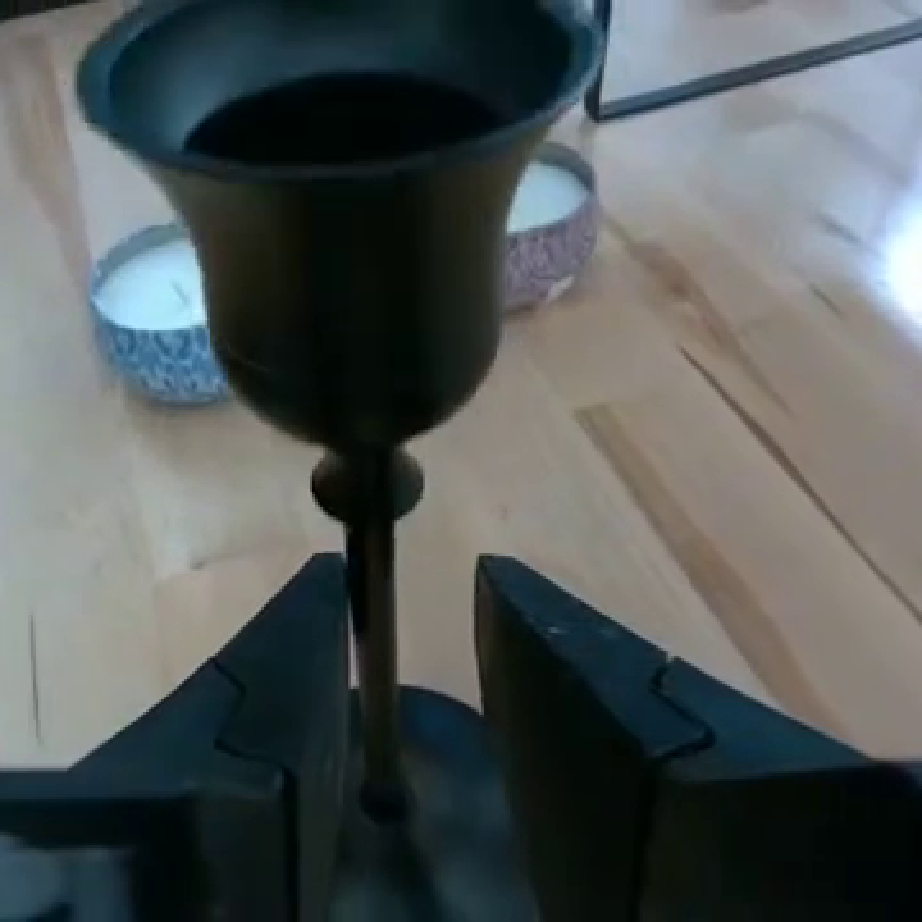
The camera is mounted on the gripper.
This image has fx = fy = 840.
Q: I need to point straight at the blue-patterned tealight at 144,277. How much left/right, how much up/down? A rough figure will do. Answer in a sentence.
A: The planar move that aligns the end effector with the blue-patterned tealight at 144,277 is 0.07 m to the left and 0.02 m up.
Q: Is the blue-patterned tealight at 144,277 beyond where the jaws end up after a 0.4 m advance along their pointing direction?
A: Nope.
